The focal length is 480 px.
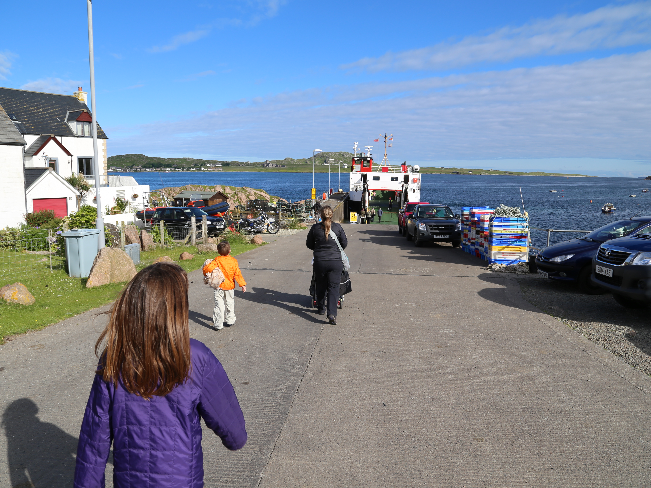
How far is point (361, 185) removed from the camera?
130 ft

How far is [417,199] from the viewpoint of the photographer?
37660 mm

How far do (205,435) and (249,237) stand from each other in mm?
17712

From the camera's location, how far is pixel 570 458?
375 cm

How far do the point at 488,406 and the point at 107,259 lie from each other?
8814 millimetres

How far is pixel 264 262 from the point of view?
48.4 ft

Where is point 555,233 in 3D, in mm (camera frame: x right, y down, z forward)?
(15129, -707, 31680)

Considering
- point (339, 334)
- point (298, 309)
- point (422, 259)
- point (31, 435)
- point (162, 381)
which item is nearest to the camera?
point (162, 381)

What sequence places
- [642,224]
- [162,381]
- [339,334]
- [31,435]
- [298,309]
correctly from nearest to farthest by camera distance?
[162,381] < [31,435] < [339,334] < [298,309] < [642,224]

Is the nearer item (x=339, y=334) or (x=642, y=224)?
(x=339, y=334)

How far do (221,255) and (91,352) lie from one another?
223 centimetres

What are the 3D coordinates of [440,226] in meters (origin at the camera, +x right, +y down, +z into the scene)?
(4.47, -0.70, 18.62)

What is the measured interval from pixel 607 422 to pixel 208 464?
3526mm

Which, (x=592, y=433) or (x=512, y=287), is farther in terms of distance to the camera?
(x=512, y=287)

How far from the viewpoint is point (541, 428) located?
13.8 feet

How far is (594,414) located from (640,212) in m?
64.1

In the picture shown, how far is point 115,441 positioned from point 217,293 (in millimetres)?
5316

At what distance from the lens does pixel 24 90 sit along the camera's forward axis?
36680 millimetres

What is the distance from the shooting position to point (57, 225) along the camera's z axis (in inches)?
891

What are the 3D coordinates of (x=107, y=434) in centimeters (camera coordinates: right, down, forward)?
(-93, 82, 201)

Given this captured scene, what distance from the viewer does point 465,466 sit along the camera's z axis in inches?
143

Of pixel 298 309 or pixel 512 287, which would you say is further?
pixel 512 287

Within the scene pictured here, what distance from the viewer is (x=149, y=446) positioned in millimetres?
1984
